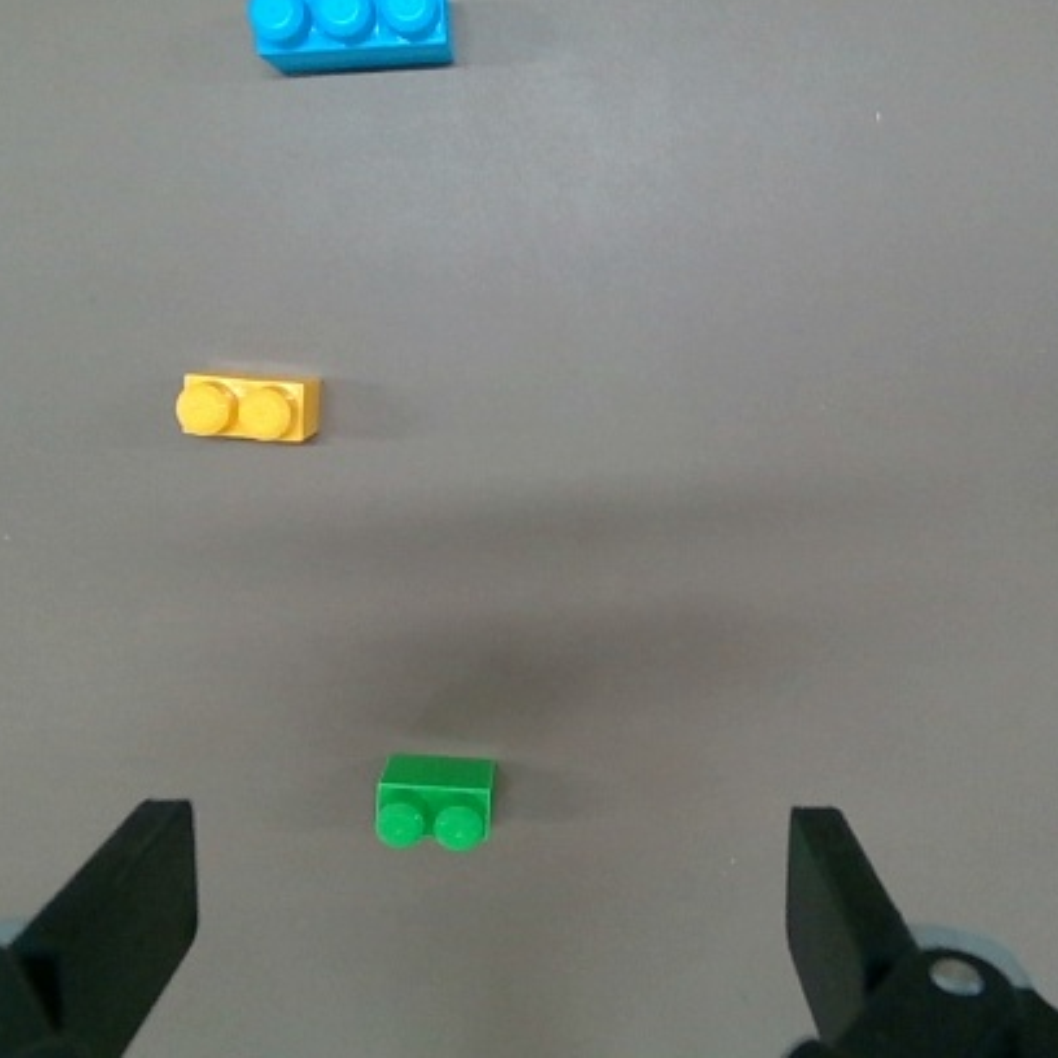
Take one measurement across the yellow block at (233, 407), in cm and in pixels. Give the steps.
Real span ≈ 7.1 cm
Edges: (177, 406), (319, 410)
Span in the image = √((319 - 177)² + (410 - 406)²) = 142 px
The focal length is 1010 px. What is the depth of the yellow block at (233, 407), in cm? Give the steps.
Depth = focal length · real span / span in the image = 1010 · 7.1 / 142 = 50.5 cm
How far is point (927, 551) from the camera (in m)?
0.571
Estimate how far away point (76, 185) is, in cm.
53.7
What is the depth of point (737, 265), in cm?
54.6
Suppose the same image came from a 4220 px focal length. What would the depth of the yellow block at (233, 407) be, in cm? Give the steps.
Depth = focal length · real span / span in the image = 4220 · 7.1 / 142 = 211.0 cm
